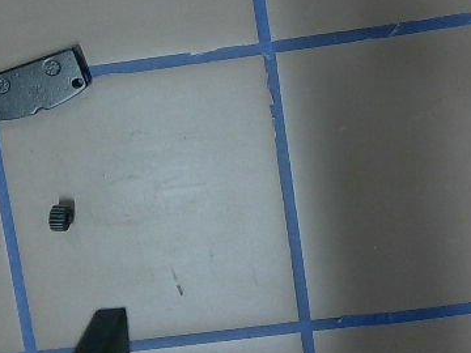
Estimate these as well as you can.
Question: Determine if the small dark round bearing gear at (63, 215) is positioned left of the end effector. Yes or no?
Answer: yes

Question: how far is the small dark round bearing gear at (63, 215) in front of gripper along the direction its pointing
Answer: 333 millimeters

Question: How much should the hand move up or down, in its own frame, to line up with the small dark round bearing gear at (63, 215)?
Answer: 76 millimeters down

